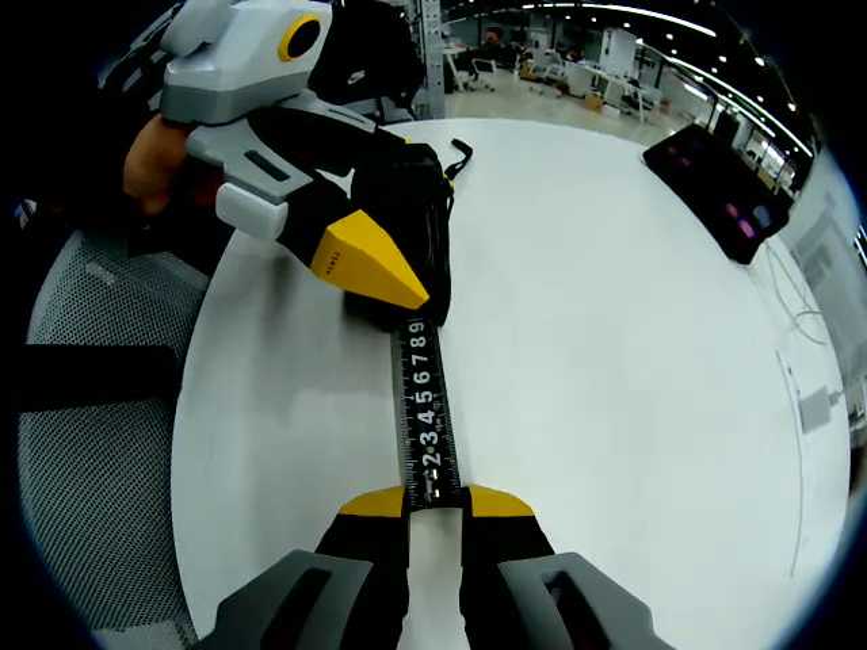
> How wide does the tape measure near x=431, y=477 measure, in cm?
2.2 cm
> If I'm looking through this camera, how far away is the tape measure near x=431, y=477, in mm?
108 mm
